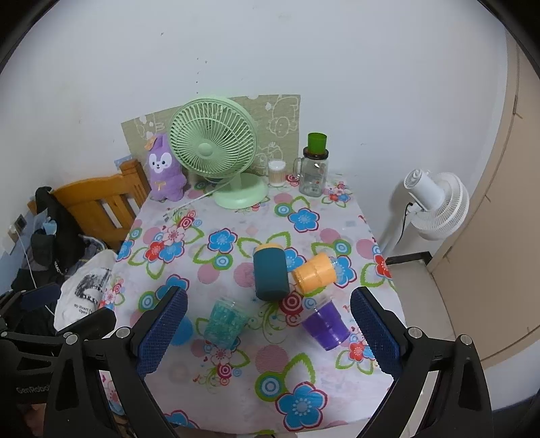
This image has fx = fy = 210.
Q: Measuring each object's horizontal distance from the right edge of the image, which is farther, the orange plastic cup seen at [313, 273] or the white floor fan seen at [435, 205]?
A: The orange plastic cup.
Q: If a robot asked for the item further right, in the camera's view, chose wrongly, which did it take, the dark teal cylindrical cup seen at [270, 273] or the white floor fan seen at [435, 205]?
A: The dark teal cylindrical cup.
